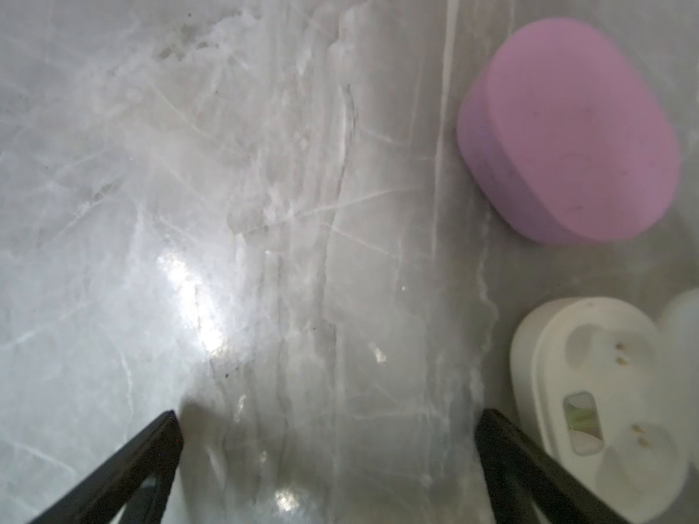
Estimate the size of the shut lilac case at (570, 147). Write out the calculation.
True size ≈ 5.8 cm
Opposite edges: (502, 44), (629, 237)
Apparent size = √((629 - 502)² + (237 - 44)²) = 231 px
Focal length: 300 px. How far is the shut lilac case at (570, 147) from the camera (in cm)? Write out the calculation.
Distance from the camera = focal length · true size / apparent size = 300 · 5.8 / 231 = 7.5 cm
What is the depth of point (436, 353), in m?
0.100
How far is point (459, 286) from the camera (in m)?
0.100
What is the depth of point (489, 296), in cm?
10.0
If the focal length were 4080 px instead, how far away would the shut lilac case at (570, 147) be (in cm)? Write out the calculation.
Distance from the camera = focal length · true size / apparent size = 4080 · 5.8 / 231 = 102.4 cm
